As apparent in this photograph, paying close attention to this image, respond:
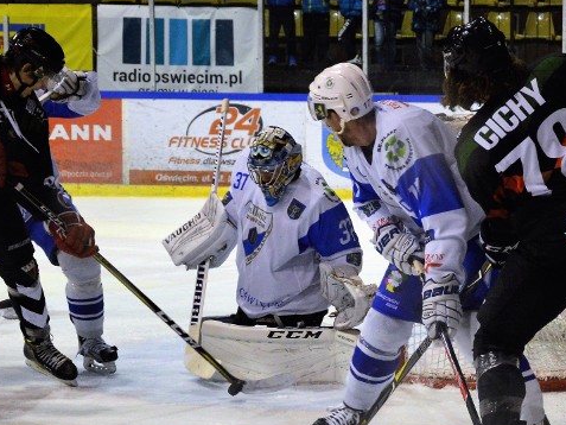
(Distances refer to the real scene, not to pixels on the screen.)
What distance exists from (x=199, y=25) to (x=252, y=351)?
424 inches

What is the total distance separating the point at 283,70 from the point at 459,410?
1102cm

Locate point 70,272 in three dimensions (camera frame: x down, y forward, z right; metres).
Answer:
(0.20, 8.52, -0.72)

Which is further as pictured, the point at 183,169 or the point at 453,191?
the point at 183,169

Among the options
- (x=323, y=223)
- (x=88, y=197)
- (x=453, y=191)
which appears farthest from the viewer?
(x=88, y=197)

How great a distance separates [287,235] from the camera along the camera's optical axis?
8.00 metres

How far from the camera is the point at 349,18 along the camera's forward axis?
59.2 feet

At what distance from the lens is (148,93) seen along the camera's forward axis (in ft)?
58.8

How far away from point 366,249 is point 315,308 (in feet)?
17.5

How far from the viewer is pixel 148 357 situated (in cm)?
900

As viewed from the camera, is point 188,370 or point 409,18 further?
point 409,18

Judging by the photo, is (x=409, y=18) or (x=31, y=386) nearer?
(x=31, y=386)

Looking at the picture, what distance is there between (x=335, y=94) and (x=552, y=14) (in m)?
11.9

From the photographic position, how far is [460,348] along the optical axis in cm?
632

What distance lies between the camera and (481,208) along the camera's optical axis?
19.6ft

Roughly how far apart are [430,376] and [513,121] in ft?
9.15

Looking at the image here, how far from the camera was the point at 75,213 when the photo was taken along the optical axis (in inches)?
325

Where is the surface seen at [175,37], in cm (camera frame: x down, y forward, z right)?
(-130, 1852, -80)

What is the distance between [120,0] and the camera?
65.1 feet

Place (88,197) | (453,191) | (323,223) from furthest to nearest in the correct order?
(88,197) → (323,223) → (453,191)

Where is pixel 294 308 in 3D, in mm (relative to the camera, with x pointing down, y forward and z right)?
(313, 8179, 39)

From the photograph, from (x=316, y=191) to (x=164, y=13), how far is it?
10597mm

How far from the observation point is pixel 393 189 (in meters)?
6.02
